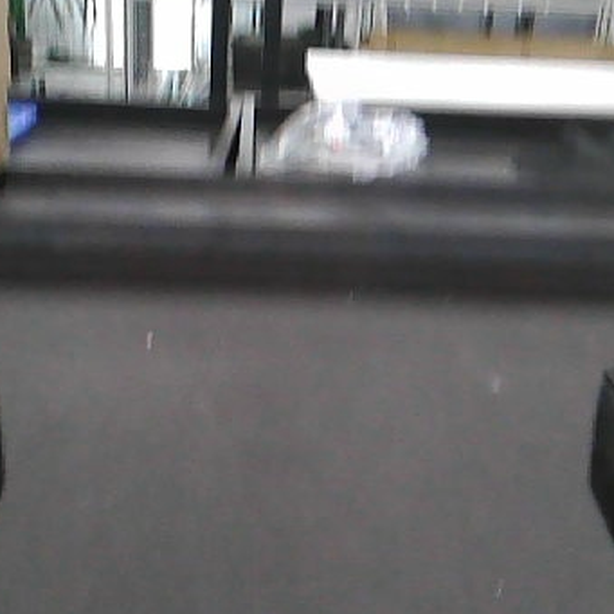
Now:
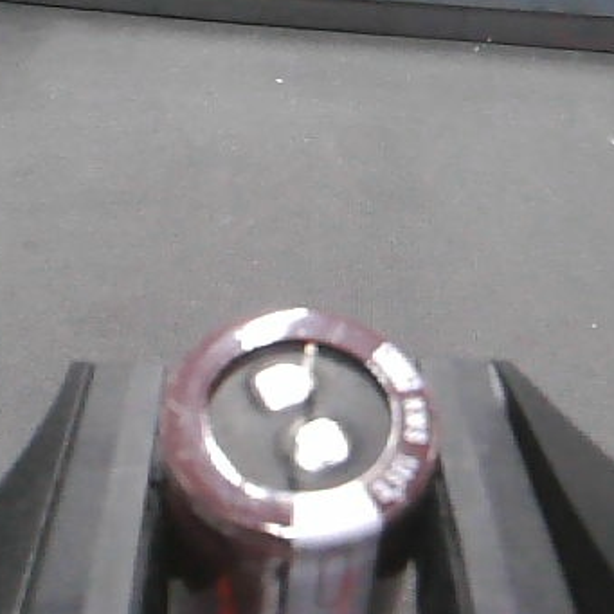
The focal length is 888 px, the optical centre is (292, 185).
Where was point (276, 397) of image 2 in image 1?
out of view
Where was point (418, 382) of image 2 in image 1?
out of view
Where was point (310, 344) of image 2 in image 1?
out of view
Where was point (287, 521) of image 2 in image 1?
out of view
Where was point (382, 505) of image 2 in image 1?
out of view
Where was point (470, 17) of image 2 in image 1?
[341, 267]
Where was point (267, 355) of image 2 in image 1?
out of view
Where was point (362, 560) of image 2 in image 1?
out of view
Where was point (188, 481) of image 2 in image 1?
out of view
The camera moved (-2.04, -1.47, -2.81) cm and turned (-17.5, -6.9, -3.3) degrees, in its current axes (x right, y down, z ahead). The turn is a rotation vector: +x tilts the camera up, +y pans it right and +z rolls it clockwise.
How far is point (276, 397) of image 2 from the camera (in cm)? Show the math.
Same point in image 1: out of view, so can't triangulate
Estimated depth ≈ 9.7 cm
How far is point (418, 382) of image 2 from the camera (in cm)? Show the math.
Same point in image 1: out of view, so can't triangulate
Estimated depth ≈ 9.9 cm
